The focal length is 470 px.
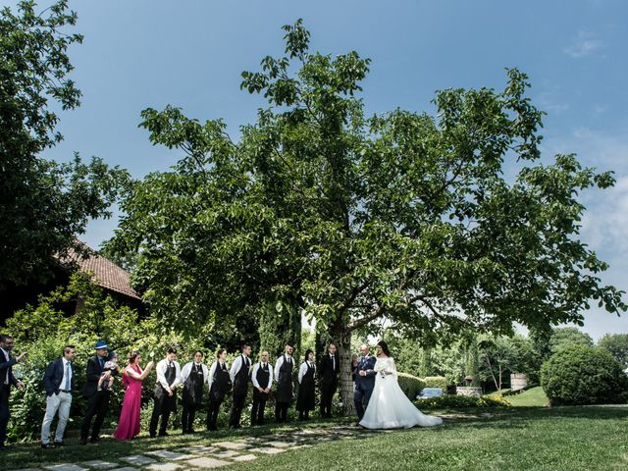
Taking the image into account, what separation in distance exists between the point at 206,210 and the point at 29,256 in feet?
27.9

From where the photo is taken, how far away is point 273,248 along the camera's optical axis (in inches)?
424

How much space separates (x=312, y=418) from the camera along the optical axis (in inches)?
571

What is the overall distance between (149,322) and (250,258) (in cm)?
898

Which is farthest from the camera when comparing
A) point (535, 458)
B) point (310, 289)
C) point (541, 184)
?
point (541, 184)

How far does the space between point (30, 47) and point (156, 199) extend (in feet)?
33.0

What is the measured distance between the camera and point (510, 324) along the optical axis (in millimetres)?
13367

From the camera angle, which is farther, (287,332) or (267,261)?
(287,332)

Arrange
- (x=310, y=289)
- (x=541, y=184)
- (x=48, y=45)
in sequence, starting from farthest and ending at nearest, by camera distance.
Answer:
(x=48, y=45) → (x=541, y=184) → (x=310, y=289)

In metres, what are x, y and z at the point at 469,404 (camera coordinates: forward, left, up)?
(18.59, -6.19, -6.74)

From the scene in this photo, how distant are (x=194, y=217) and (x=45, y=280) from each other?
9127mm

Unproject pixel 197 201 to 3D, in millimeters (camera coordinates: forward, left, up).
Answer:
(11484, 2858, 832)

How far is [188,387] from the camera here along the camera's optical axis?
11.7 meters

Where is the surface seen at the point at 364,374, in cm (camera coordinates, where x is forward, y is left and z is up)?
(1244, -135, -370)

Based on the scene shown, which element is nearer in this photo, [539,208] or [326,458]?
[326,458]

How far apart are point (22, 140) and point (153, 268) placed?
715cm

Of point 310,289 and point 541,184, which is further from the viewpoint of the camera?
point 541,184

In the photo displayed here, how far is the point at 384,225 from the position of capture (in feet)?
36.4

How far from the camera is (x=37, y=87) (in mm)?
16781

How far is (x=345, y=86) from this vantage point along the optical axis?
12.4m

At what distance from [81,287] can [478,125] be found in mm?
16451

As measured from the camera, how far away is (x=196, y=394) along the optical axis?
11656 millimetres

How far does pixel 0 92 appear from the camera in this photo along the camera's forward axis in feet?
45.6
